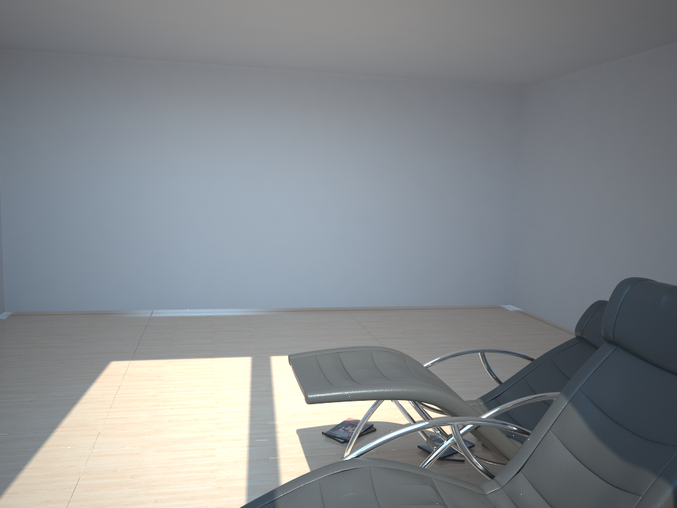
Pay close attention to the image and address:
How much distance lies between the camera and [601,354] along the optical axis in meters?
2.40

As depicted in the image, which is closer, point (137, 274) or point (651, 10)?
point (651, 10)

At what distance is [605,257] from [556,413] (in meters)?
4.25

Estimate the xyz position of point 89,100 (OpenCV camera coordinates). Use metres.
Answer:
(-2.80, -1.73, 6.58)

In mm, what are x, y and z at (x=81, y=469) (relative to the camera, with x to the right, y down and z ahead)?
(-1405, 1181, 3207)

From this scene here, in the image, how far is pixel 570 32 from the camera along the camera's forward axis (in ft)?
16.3

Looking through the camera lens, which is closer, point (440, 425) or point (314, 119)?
point (440, 425)

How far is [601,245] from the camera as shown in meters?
6.15

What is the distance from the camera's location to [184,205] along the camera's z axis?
6939 millimetres

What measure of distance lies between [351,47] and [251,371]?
3249 millimetres

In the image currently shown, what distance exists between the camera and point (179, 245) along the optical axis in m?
6.98

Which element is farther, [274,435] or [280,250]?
[280,250]

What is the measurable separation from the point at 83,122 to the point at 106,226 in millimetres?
1195

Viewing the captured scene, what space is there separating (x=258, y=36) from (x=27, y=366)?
3537 mm

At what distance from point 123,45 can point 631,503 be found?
5938mm

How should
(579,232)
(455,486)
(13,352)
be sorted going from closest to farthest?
(455,486) → (13,352) → (579,232)

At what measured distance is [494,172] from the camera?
773 cm

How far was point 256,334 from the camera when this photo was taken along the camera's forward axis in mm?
6187

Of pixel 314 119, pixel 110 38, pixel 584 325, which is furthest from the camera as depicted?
pixel 314 119

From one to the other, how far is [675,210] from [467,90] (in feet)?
10.4

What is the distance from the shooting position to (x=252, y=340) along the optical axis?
5.95 metres

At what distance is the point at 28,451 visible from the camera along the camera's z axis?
3.40 m

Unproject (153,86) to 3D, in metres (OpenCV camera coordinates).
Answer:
(-2.11, -1.91, 6.71)
